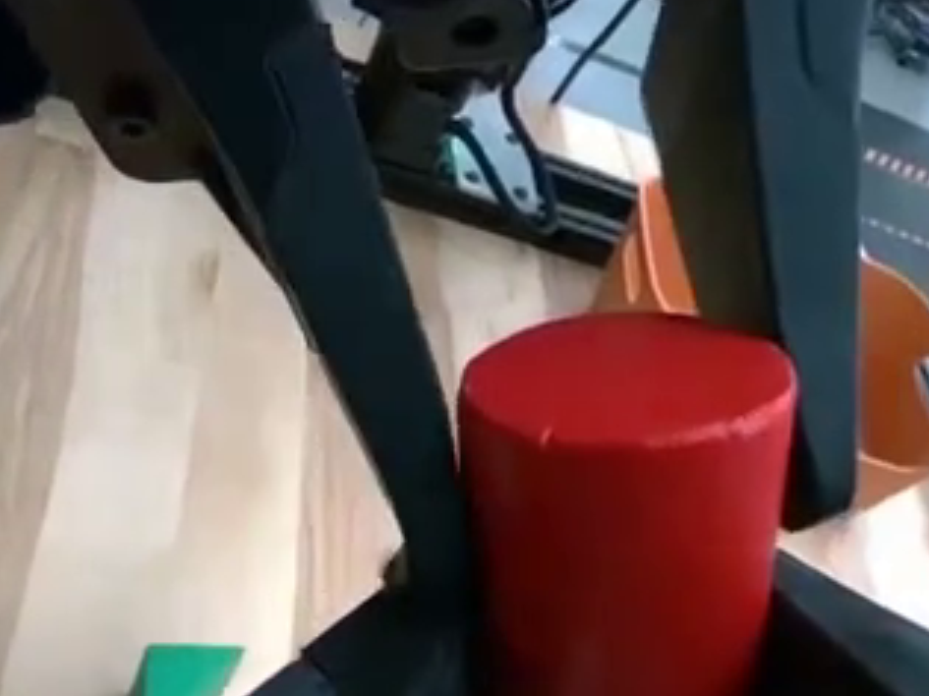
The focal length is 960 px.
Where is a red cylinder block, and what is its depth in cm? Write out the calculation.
Location: (629, 408)
Endpoints: (486, 602), (758, 638)
Apparent size = √((758 − 486)² + (638 − 602)²) = 274 px
Real size ≈ 2.4 cm
Depth = focal length × real size / apparent size = 960 × 2.4 / 274 = 8.4 cm
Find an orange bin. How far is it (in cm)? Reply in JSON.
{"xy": [924, 417], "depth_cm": 52.7}
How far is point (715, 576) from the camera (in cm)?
7.9
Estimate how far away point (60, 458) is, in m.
0.336
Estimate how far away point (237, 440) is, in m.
0.376
